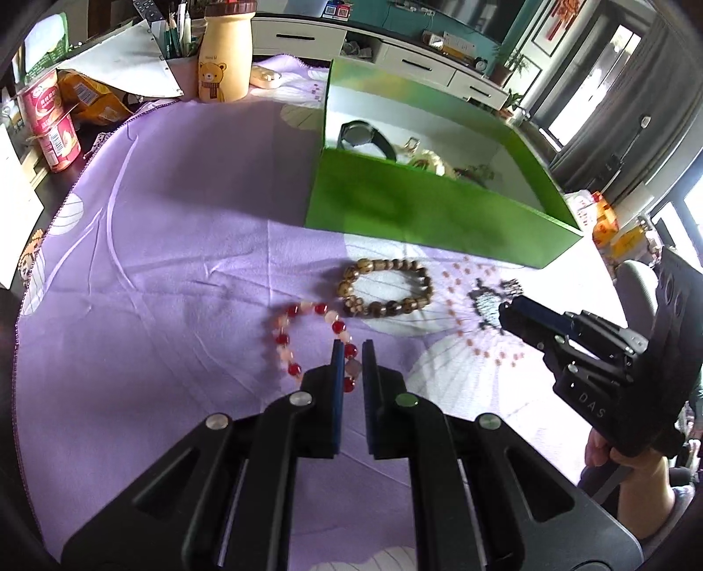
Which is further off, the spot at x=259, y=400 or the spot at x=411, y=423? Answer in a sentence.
The spot at x=259, y=400 is further.

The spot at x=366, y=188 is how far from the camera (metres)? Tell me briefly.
About 0.164 m from the camera.

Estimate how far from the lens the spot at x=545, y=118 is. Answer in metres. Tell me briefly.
Looks like 2.025 m.

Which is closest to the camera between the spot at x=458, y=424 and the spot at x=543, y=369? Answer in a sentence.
The spot at x=458, y=424 is the nearer one.

